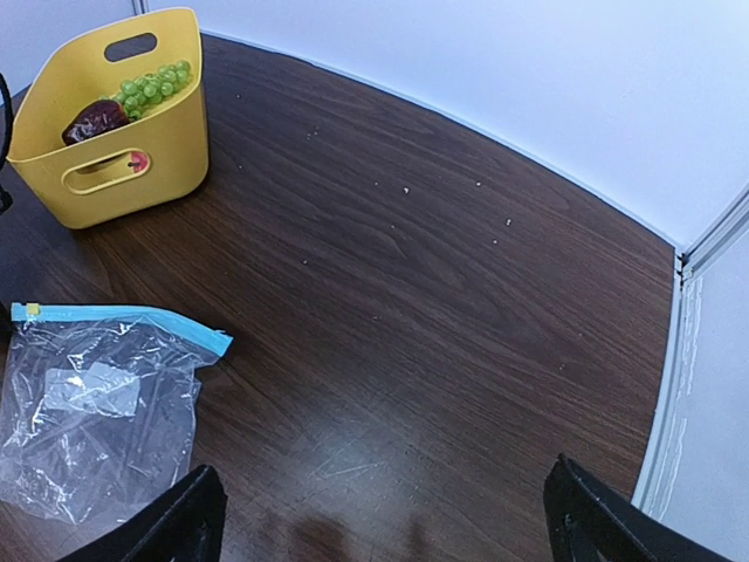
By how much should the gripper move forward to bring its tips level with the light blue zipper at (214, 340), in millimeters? 176 mm
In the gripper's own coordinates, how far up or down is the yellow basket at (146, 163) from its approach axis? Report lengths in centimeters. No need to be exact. 6 cm up
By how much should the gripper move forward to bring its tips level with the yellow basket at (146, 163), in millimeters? 258 mm
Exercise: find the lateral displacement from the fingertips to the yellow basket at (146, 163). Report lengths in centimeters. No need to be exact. 21 cm to the left
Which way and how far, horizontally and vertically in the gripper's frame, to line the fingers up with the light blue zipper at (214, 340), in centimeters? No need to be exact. 13 cm to the left / 7 cm down
